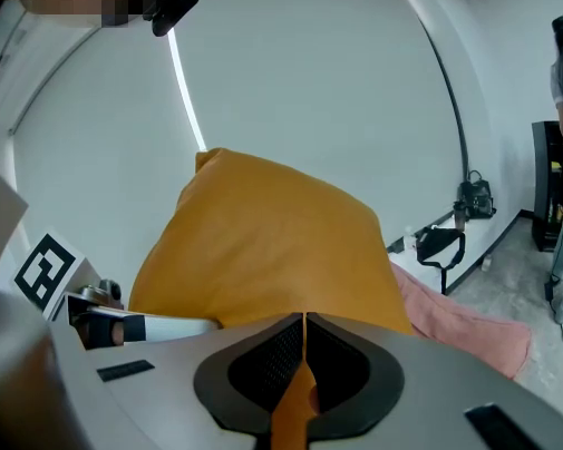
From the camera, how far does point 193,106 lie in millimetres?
607

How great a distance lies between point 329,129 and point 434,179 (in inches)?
32.45

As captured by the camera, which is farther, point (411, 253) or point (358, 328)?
point (411, 253)

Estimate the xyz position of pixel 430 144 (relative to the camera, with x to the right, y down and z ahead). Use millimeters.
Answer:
(951, -546, 777)

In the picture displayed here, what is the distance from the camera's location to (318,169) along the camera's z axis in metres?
0.73

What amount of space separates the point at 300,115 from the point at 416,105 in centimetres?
78.3

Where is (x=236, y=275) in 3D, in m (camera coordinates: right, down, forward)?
(-0.039, 0.043, 0.141)

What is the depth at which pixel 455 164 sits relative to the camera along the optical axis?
0.84 metres

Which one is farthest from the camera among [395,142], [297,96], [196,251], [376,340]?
[395,142]

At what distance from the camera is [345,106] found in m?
0.68

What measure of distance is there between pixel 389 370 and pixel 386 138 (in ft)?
3.31

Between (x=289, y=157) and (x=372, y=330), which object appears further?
(x=289, y=157)

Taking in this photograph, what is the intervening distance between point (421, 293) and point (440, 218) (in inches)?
38.96

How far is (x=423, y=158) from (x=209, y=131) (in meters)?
1.19

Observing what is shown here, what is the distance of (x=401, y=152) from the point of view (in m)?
0.76

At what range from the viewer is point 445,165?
82.5cm

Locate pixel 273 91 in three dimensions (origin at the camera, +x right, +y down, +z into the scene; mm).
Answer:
(-52, -578, 631)

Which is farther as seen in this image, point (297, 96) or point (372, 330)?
point (297, 96)

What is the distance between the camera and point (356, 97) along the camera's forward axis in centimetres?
67.2

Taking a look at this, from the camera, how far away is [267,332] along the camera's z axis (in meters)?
0.08

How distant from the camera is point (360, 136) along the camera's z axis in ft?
2.35

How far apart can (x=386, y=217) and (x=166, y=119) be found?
48.32 inches

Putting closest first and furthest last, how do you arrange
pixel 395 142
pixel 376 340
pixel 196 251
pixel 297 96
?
pixel 376 340, pixel 196 251, pixel 297 96, pixel 395 142
